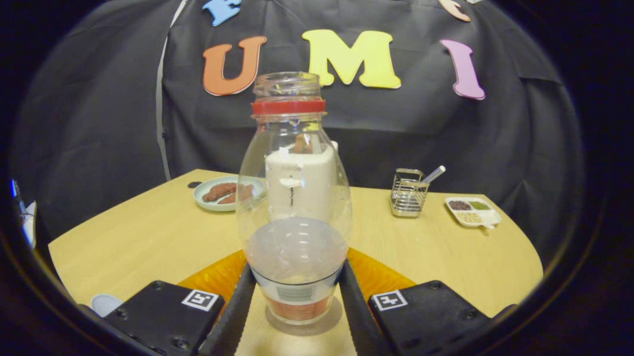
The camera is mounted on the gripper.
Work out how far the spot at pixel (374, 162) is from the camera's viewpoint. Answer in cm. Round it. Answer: 61 cm.
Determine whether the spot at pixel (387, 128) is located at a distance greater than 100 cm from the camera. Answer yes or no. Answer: No.
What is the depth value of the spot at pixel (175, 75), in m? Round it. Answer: 0.67 m.
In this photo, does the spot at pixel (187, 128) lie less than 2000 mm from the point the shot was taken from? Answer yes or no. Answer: Yes.
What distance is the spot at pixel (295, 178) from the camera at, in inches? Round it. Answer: 3 in.
